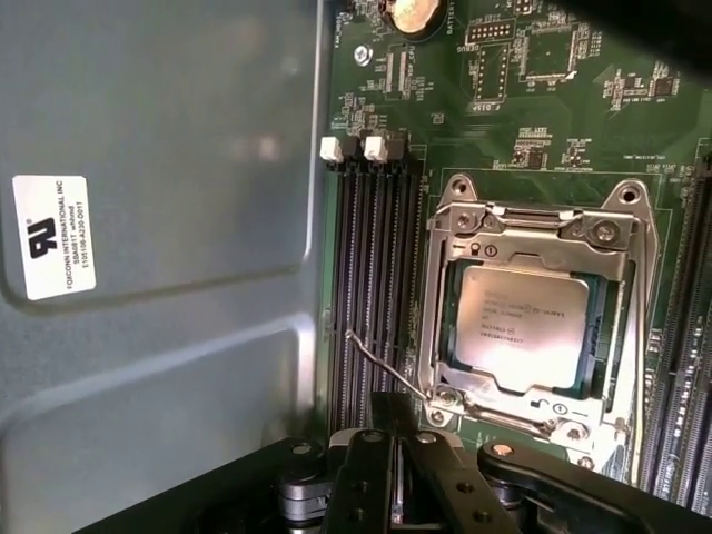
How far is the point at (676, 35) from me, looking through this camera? 128 millimeters
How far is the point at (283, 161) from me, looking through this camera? 177 millimeters
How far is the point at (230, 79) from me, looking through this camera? 149 millimeters
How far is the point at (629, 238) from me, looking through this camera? 136 millimeters
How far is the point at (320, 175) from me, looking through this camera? 194 millimeters
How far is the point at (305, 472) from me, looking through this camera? 103 millimeters
